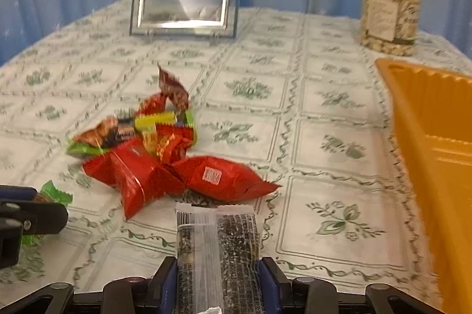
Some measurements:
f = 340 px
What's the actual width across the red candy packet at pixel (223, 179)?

2.5 cm

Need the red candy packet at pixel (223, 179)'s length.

6.6 cm

